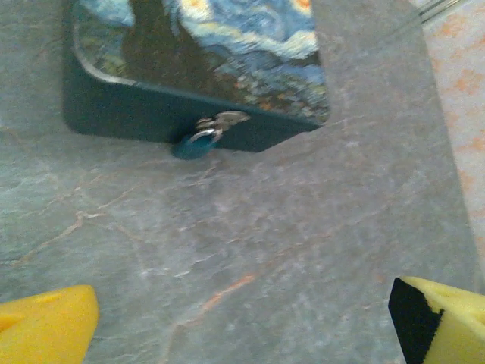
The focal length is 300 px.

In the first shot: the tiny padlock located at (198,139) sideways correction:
0.031 m left
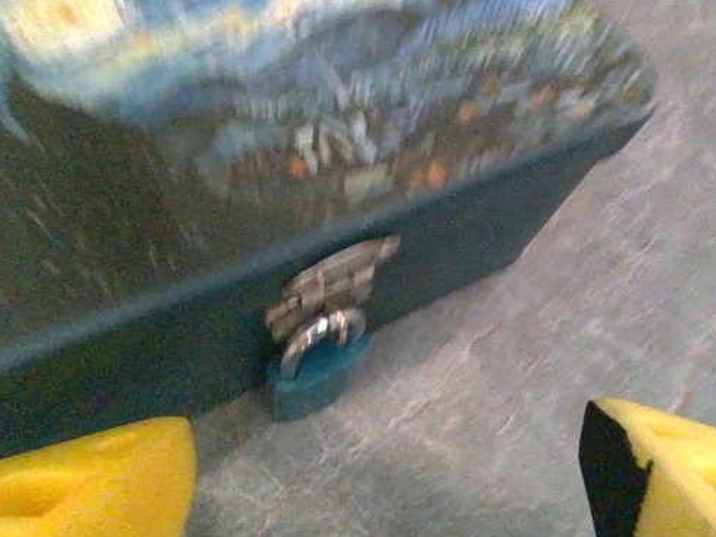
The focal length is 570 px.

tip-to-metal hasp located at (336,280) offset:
0.009 m left, 0.017 m up, 0.018 m forward
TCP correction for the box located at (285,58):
0.019 m left, 0.053 m up
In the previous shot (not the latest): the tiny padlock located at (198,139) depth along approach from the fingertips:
0.129 m
